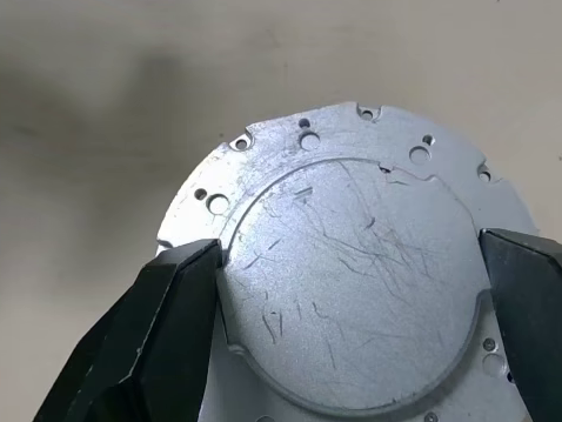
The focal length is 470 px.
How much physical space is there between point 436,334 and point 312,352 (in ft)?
0.081

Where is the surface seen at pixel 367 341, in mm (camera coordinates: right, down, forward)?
(17, 25, 90)

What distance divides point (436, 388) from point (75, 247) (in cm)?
12.2

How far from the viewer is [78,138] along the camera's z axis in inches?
7.03

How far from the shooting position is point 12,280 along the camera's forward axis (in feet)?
0.508

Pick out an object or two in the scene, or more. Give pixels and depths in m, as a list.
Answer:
- lid (348, 270): 0.095 m

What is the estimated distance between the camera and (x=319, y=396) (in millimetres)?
88

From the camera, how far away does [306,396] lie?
88mm

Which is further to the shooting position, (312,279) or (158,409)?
(312,279)

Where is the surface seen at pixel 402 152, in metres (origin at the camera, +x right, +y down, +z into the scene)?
(0.028, -0.013, 0.104)

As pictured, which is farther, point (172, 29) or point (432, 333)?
point (172, 29)

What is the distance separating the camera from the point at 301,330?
0.092 metres

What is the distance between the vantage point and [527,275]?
8.2cm

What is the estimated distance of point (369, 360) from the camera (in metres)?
0.089

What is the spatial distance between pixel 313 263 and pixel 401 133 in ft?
0.121

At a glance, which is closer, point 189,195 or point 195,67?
point 189,195

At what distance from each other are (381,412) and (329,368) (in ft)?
0.040

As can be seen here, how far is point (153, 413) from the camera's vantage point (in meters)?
0.065
